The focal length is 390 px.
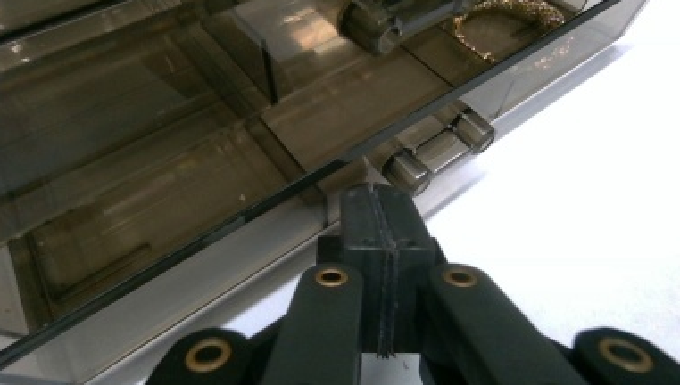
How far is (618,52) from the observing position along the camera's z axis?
164 millimetres

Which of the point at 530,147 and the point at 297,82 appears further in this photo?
the point at 530,147

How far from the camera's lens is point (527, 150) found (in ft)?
0.446

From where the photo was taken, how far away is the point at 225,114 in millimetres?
86

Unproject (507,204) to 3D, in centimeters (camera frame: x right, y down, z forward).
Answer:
(5.3, 0.4, 12.5)

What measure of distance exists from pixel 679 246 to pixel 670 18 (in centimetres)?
12.0

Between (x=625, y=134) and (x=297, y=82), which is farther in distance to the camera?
(x=625, y=134)

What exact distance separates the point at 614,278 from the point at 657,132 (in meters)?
0.065

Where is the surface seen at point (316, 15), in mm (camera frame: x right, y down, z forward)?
(-5, -37, 81)

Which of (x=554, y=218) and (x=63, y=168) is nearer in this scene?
(x=63, y=168)

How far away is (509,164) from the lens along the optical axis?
0.436ft

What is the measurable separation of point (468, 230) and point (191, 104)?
0.282 ft

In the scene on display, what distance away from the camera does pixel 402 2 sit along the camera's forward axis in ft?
0.292

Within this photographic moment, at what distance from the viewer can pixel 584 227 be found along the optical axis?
0.120 meters

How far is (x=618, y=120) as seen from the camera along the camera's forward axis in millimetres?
144

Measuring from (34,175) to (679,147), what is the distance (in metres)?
0.188

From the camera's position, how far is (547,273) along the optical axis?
0.369ft

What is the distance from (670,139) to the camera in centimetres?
13.9

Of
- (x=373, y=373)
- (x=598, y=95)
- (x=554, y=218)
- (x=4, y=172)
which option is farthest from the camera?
(x=598, y=95)

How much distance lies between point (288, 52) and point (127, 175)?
42 millimetres

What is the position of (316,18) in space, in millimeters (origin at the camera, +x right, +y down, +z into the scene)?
(-5, -37, 82)

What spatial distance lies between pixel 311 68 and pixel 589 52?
13.4 cm

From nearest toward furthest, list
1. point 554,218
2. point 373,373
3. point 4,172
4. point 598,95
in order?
point 4,172
point 373,373
point 554,218
point 598,95
